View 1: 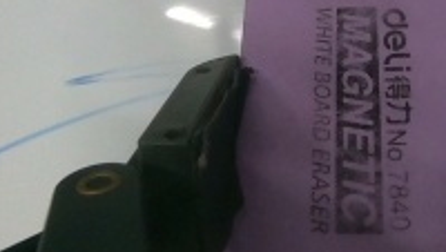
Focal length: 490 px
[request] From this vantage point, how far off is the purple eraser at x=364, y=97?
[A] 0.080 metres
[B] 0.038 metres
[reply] [A] 0.080 metres
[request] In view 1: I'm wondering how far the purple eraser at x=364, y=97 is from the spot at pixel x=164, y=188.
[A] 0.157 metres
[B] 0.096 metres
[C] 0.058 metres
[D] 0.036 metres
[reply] [D] 0.036 metres
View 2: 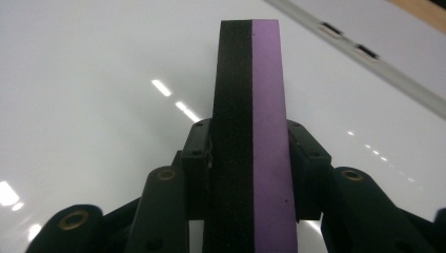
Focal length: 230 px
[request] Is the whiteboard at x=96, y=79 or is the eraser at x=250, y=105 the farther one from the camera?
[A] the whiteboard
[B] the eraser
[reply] [A] the whiteboard
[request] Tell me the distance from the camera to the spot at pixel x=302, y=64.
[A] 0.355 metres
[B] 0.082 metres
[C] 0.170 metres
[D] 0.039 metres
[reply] [C] 0.170 metres
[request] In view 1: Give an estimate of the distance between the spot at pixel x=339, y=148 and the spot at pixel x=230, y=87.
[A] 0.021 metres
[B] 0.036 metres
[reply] [A] 0.021 metres
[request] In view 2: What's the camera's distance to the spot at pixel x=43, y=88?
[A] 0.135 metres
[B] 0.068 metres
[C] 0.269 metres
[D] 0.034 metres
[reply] [A] 0.135 metres
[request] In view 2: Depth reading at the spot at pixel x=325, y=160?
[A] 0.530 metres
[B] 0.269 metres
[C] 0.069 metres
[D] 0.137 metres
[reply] [C] 0.069 metres
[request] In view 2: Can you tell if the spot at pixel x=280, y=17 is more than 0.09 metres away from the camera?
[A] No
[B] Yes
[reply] [B] Yes
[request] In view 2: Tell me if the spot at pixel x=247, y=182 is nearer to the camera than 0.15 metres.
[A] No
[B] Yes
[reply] [B] Yes
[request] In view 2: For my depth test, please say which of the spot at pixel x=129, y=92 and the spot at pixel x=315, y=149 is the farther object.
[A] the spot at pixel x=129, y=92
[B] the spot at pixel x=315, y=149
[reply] [A] the spot at pixel x=129, y=92
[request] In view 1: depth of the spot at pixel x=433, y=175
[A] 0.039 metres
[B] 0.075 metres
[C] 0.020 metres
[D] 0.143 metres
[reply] [B] 0.075 metres
